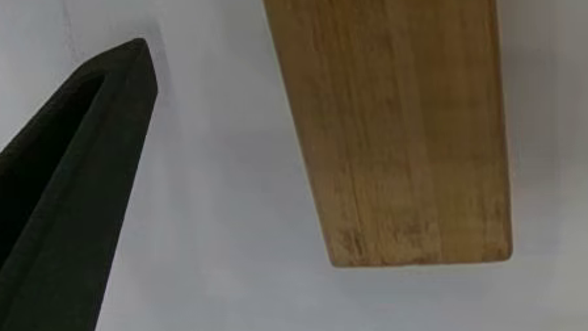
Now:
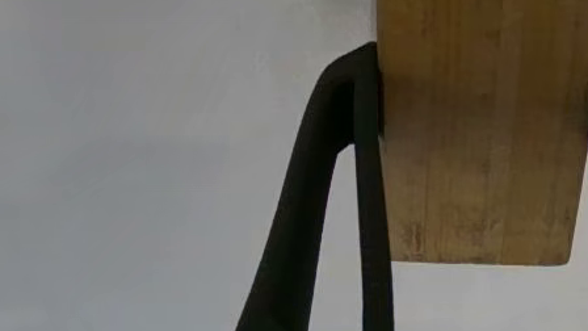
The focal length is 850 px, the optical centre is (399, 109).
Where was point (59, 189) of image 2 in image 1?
out of view
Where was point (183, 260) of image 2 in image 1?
out of view
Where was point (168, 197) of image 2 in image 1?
out of view
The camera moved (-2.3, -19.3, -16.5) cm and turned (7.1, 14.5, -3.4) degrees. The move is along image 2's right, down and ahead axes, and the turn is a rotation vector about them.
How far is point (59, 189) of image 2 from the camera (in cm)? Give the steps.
In image 1: out of view, so can't triangulate
Depth by eye ≈ 19.2 cm
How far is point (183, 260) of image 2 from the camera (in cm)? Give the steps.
In image 1: out of view, so can't triangulate
Depth by eye ≈ 20.5 cm
